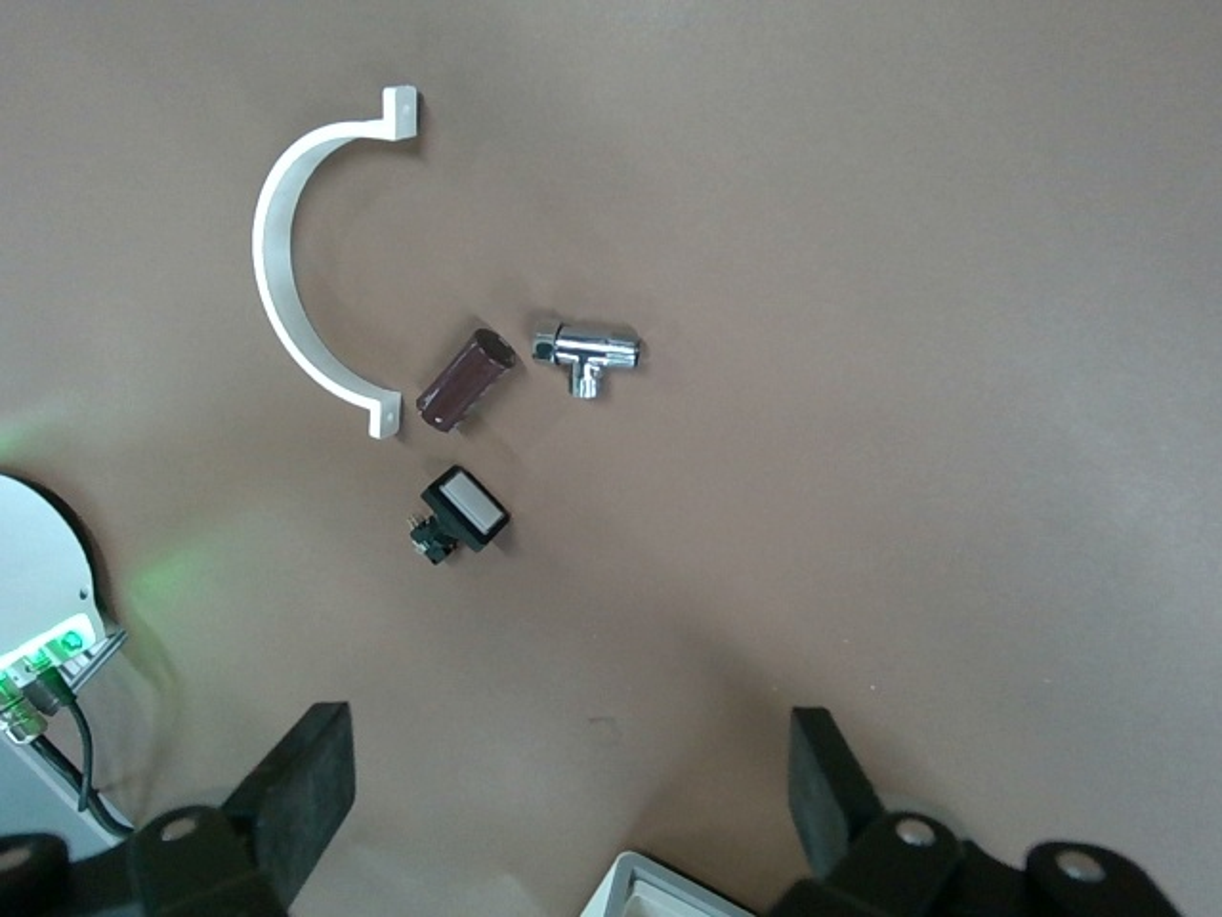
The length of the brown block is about 7 centimeters.
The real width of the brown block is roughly 3 centimeters.
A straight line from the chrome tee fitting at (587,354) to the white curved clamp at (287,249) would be 20 centimeters long.
